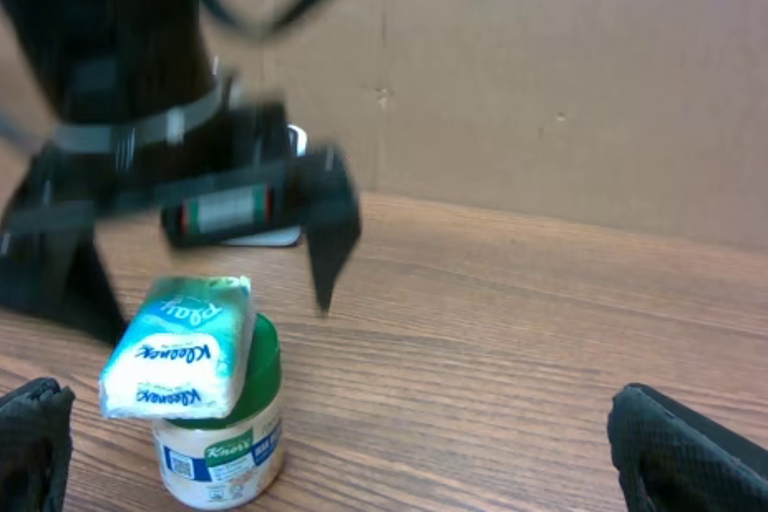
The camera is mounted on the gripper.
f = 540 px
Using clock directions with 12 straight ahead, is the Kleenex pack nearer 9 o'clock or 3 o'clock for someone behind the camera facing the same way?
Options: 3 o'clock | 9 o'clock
9 o'clock
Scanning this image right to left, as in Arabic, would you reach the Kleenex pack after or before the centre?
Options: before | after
after
